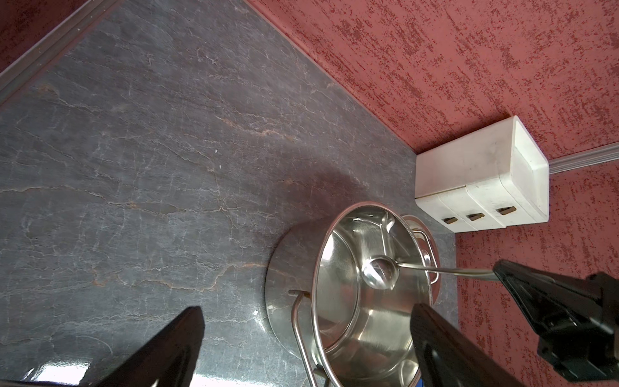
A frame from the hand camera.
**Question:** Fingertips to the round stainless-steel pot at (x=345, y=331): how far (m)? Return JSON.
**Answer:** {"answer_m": 0.439}

